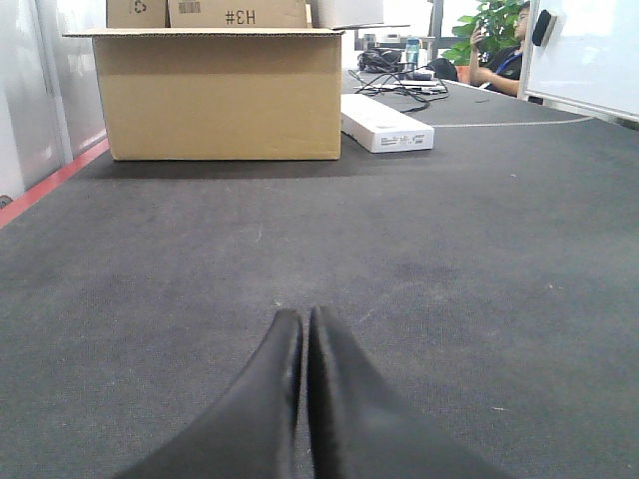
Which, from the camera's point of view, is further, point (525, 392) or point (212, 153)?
point (212, 153)

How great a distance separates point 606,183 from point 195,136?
73.1 centimetres

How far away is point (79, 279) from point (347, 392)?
50.9cm

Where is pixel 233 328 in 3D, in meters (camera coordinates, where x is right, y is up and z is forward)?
(-0.068, -0.098, 0.436)

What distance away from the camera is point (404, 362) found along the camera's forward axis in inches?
15.38

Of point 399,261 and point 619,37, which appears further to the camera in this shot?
point 619,37

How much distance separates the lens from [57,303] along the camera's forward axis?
0.477 metres

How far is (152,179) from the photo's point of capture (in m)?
0.866

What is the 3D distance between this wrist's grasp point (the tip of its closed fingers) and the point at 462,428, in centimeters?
25.5

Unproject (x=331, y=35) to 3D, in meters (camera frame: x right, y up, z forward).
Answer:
(0.039, 0.318, 0.864)

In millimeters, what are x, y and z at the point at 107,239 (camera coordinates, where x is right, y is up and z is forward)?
(-253, -28, 618)

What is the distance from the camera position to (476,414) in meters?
0.340

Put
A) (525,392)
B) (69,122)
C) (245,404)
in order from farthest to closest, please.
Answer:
(69,122) → (525,392) → (245,404)

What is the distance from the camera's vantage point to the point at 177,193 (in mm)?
792

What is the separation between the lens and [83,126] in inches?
44.00

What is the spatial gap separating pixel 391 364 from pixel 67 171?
0.779 meters

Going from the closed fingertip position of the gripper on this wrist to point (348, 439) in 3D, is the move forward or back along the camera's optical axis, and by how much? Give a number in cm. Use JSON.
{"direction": "back", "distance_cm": 5.3}

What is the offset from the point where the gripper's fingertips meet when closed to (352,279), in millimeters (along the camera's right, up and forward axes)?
(45, -35, 396)

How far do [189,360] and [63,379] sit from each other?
0.092 metres

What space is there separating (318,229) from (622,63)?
1.114 meters

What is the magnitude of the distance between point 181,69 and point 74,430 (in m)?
0.706

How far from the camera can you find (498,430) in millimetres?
326

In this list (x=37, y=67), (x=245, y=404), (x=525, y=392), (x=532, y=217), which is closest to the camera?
(x=245, y=404)

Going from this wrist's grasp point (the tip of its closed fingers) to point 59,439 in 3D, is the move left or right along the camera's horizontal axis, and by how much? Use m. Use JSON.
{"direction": "left", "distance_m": 0.162}

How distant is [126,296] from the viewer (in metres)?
0.488

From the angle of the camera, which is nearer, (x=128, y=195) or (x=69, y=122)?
(x=128, y=195)

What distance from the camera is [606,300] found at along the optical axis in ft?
1.560
